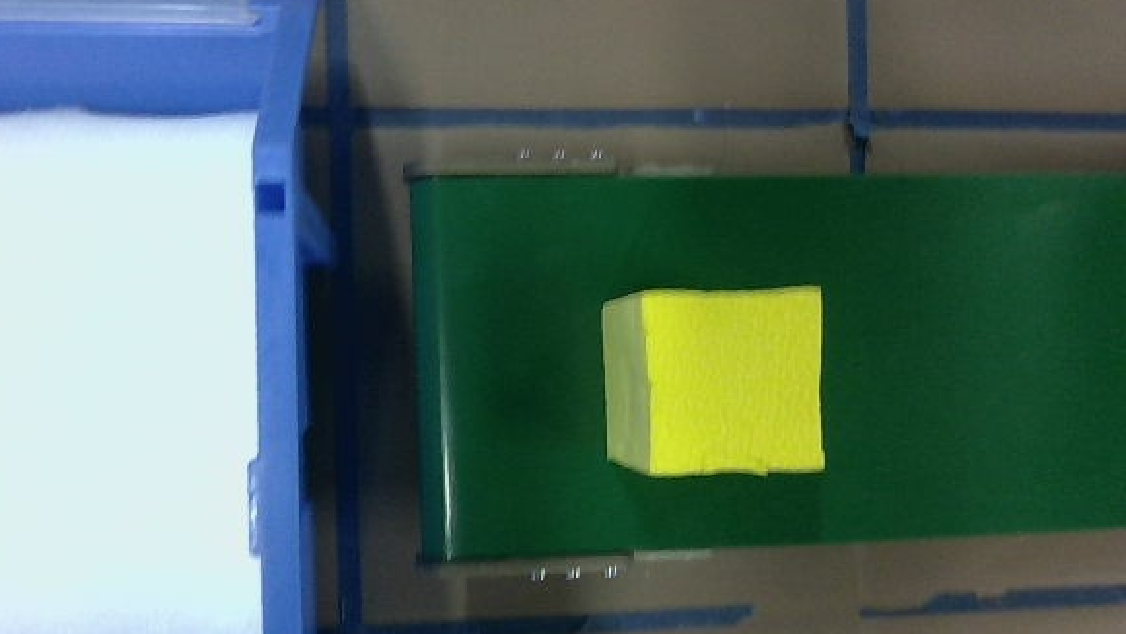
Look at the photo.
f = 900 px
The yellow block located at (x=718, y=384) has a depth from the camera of 30 centimeters.
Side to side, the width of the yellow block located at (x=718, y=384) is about 8 centimeters.
